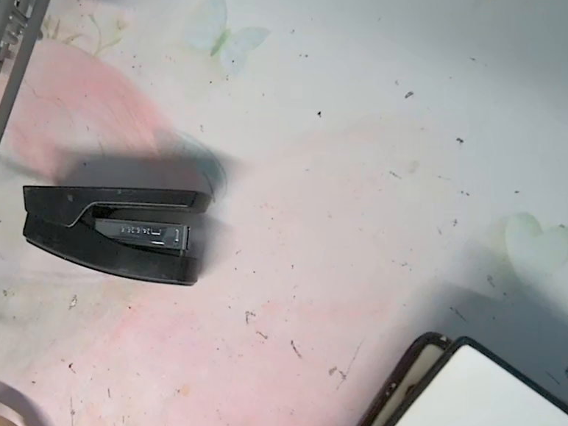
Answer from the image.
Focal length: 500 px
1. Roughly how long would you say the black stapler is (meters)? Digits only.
0.095
